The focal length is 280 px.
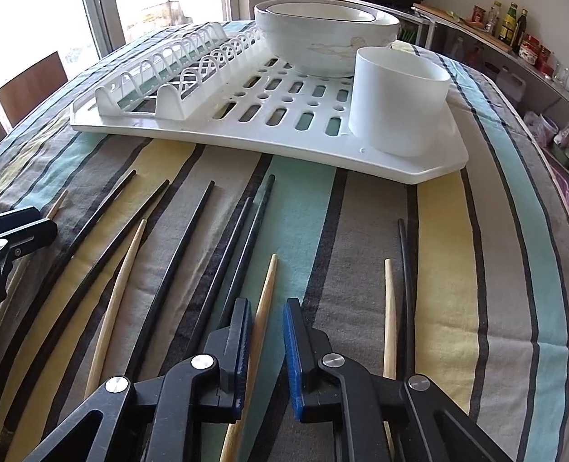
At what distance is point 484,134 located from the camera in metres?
0.239

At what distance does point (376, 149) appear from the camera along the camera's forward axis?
0.181 m

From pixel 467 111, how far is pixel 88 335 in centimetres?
41.3

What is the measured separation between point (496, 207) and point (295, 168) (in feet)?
0.539

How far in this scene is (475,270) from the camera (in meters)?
0.144

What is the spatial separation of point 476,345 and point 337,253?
97 millimetres

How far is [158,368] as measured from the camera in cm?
10.8

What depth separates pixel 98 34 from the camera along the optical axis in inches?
28.58

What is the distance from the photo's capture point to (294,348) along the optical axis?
88mm

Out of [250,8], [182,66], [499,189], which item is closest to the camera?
[499,189]

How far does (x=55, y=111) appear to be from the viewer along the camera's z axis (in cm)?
26.1

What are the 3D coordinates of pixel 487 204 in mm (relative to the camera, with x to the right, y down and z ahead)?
(160, -22, 177)

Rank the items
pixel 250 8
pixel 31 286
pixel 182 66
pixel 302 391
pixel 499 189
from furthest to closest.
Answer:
1. pixel 250 8
2. pixel 182 66
3. pixel 499 189
4. pixel 31 286
5. pixel 302 391

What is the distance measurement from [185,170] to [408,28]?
1284mm

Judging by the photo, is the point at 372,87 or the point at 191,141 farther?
the point at 191,141

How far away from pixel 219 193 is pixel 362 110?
11.1 cm

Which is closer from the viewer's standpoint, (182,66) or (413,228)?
(413,228)

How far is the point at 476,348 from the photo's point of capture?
0.381ft

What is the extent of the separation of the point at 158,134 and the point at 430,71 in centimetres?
21.0

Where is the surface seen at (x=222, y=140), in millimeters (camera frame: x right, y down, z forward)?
(-41, -62, 179)

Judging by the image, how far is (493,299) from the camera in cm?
13.2

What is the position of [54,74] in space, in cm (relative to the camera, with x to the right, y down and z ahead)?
(-83.5, -59.7, 64.5)

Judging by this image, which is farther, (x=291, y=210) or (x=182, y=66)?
(x=182, y=66)
